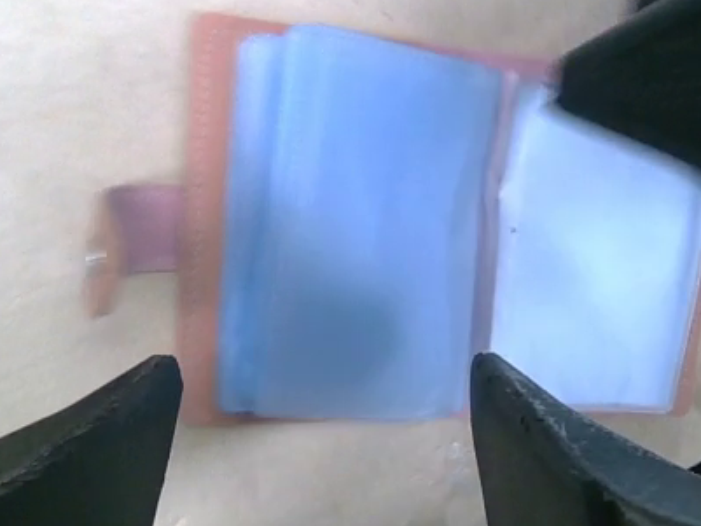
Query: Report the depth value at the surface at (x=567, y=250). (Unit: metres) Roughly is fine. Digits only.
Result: 0.20
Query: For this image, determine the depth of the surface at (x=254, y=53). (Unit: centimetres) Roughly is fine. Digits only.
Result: 17
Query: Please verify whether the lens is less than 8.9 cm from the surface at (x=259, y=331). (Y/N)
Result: N
